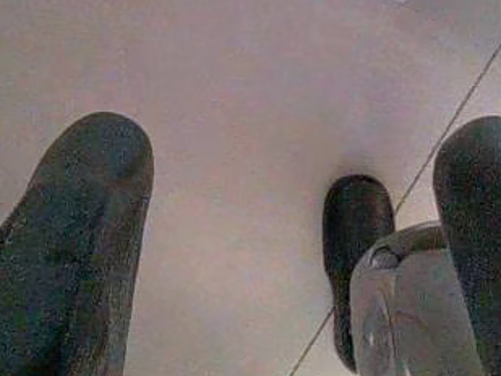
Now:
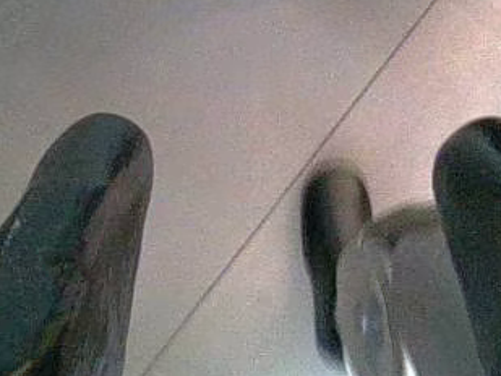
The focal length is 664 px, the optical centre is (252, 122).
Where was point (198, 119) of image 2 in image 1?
[298, 144]
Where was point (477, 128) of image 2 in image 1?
on the gripper
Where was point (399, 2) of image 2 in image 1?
[493, 6]
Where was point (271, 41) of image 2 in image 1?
[366, 58]
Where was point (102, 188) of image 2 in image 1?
on the gripper
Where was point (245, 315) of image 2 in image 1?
hidden
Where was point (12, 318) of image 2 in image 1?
on the gripper
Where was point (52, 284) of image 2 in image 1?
on the gripper
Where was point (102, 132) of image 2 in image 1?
on the gripper
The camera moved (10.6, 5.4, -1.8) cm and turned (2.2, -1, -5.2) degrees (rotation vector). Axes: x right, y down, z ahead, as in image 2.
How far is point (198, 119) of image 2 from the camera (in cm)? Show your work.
Same point in image 1: (298, 144)
Lens distortion: small
Corrected for the turn = (298, 144) rotated by (-2.2, 1, 5.2) degrees = (306, 174)
Shift in x = 306 - 198 = 108 px
Pixels from centre = 306 - 252 = 54 px
Depth = (focal length * move right - pixels from centre * move ahead) / shift = (664 * 10.6 - 54 * (-1.8)) / 108 = (7038.4 - (-97.2)) / 108 = 7135.6 / 108 = 66.1 cm
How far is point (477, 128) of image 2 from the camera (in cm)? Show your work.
Same point in image 1: it moves with the camera, so can't triangulate
Depth ≈ 9.8 cm
